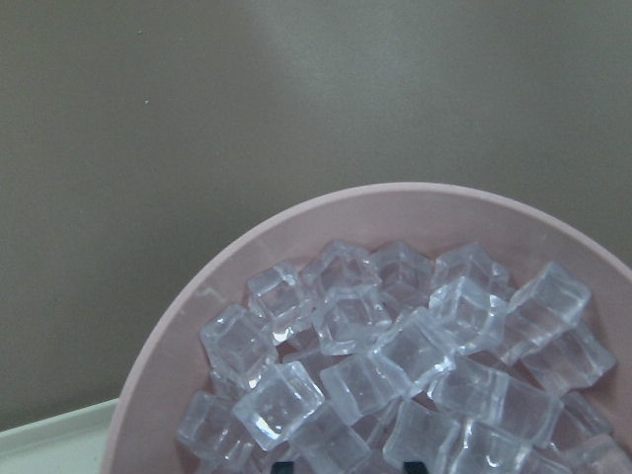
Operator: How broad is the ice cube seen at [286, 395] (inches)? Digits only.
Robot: 1.2
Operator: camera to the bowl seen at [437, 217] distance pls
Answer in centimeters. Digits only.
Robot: 18.0
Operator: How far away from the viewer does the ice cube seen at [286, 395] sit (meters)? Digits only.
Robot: 0.172
